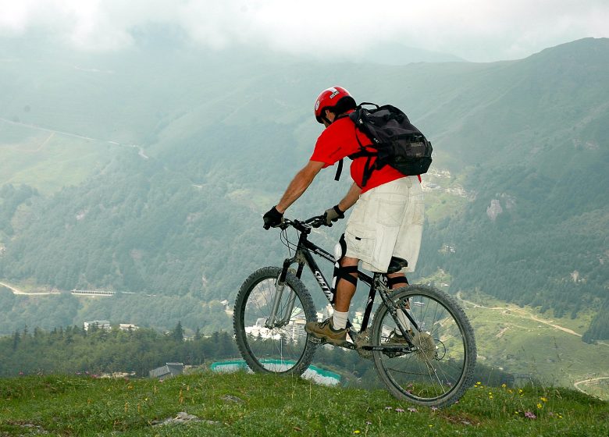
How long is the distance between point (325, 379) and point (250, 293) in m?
4.20

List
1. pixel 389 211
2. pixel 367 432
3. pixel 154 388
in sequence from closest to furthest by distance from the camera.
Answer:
1. pixel 367 432
2. pixel 389 211
3. pixel 154 388

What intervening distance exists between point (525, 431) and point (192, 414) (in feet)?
12.2

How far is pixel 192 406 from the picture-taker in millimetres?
7953

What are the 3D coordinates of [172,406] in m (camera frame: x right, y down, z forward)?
(-1.65, 2.36, 7.97)

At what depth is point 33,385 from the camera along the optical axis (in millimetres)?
11828

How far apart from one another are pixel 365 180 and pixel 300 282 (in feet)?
8.16

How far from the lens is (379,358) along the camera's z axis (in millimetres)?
8250

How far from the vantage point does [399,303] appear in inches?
311

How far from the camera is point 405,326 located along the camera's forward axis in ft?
25.9

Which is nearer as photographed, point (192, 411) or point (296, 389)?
point (192, 411)

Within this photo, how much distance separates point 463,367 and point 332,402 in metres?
1.65

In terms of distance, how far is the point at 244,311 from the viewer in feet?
34.5

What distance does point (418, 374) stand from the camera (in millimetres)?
7855

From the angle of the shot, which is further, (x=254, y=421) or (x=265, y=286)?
(x=265, y=286)

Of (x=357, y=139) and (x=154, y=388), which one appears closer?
(x=357, y=139)

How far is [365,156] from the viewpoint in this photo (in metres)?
7.85

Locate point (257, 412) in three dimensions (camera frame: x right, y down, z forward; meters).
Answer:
(-0.54, 2.21, 7.23)

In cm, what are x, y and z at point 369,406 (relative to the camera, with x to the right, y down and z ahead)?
(79, 228, 769)

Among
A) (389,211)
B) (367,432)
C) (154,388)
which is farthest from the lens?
(154,388)

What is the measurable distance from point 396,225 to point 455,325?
1.39 meters

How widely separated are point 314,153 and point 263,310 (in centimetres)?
355

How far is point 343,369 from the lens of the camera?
2547 inches
